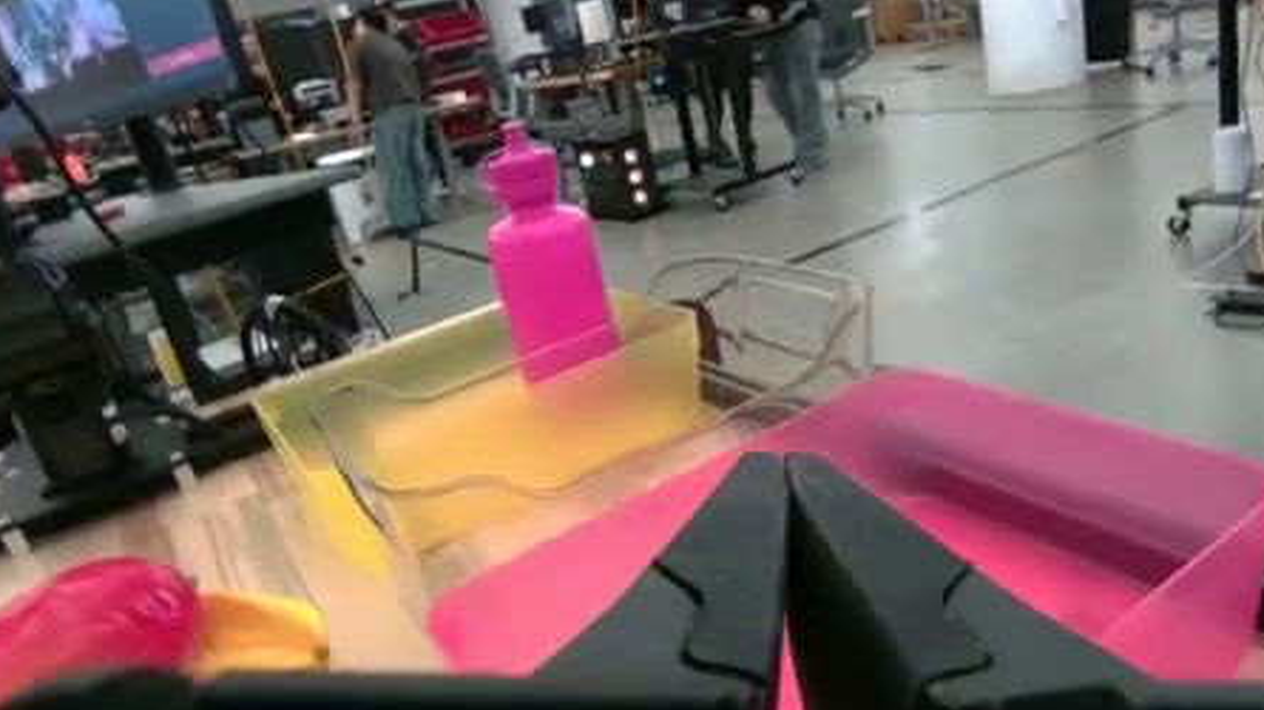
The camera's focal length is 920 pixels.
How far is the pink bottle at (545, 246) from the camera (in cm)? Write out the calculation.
True span ~ 6.9 cm
Opposite edges: (493, 260), (593, 235)
Span in the image = sqrt((593 - 493)**2 + (260 - 235)**2) = 103 px
Distance from the camera = focal length * true span / span in the image = 920 * 6.9 / 103 = 61.6 cm
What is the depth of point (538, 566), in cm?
36.0
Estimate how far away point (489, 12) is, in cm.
580.5
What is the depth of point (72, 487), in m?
0.649
